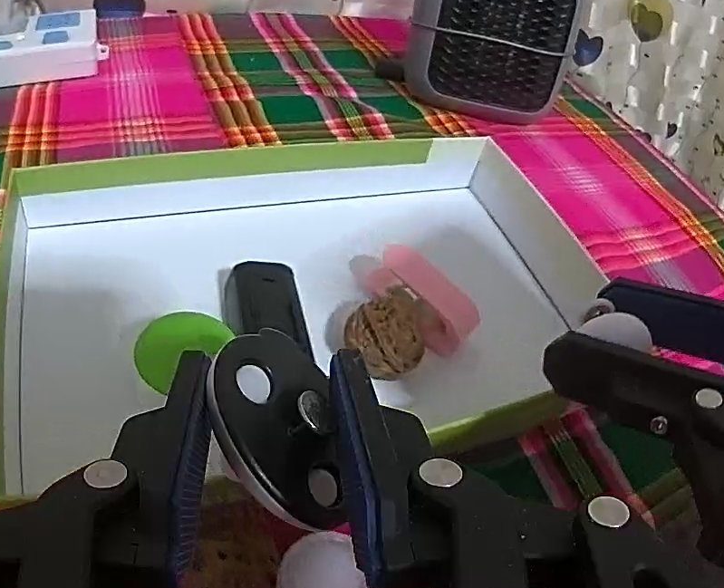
<question>Is the point at (285, 4) less than 30 centimetres away from where the picture was taken? Write 1 for yes and 0 for no.</question>
<answer>0</answer>
<question>What's the range from the camera to the point at (571, 523), in centimetres? Leave out the unit.</question>
<answer>7.8</answer>
<question>Taking depth into account, what's the distance between the point at (133, 133) and the point at (699, 470), in centimetres? Leave out the unit.</question>
<answer>31.1</answer>
